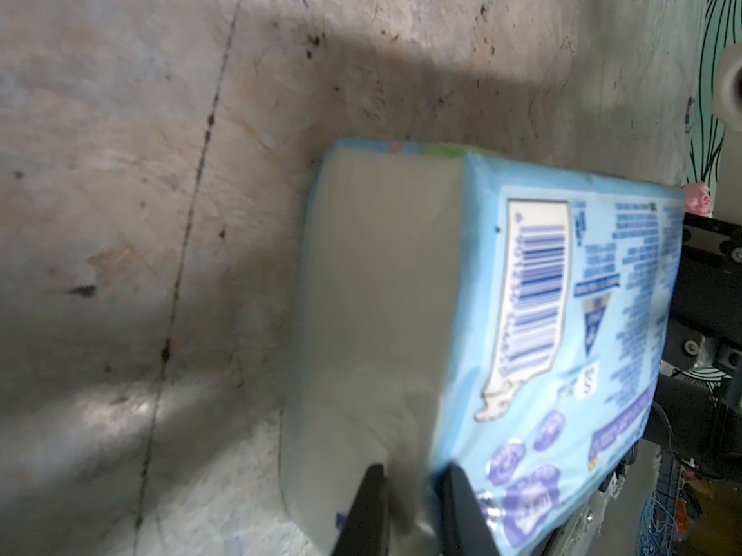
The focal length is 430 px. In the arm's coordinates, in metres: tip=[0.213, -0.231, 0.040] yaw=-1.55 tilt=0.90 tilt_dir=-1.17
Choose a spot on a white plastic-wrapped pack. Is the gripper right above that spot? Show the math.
White plastic-wrapped pack: pixel (487, 275)
Where the gripper would land: (310, 416)
Gap right in the picture: about 0.007 m
Gap up in the picture: about 0.044 m
Picture right, in the arm's axes = (cos(yaw), sin(yaw)) = (cos(-1.55), sin(-1.55)) = (0.021, -1.000)
Picture up, in the arm's axes = (-sin(yaw), cos(yaw)) = (1.000, 0.021)
Move = gap right * picture right + gap up * picture up = 0.007 * (0.021, -1.000) + 0.044 * (1.000, 0.021) = (0.044, -0.006) m
New position = tip + move = (0.213, -0.231) + (0.044, -0.006) = (0.257, -0.237) m
Distance to move = sqrt(0.044^2 + (-0.006)^2) = 0.044 m
Lined up (within 0.02 m)? 0.044 >= 0.02, so no
